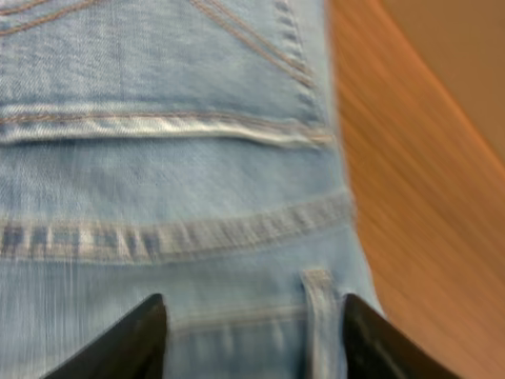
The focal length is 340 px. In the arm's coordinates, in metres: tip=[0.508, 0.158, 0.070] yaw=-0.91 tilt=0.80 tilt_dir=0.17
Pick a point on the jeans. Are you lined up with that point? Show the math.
Jeans: pixel (134, 172)
Where the gripper would land if lowered vertically: (184, 293)
Gap right in the image ≈ -0.028 m
Gap up in the image ≈ 0.057 m
Image right, in the arm's axes = (cos(yaw), sin(yaw)) = (cos(-0.91), sin(-0.91)) = (0.614, -0.790)
Image up, in the arm's axes = (-sin(yaw), cos(yaw)) = (0.790, 0.614)
Move = gap right × image right + gap up × image up = -0.028 × (0.614, -0.790) + 0.057 × (0.790, 0.614) = (0.028, 0.057) m
Target = tip + move = (0.508, 0.158) + (0.028, 0.057) = (0.536, 0.215) m
Distance to move = √(0.028² + 0.057²) = 0.064 m
Lined up (within 0.02 m)? 0.064 ≥ 0.02, so no
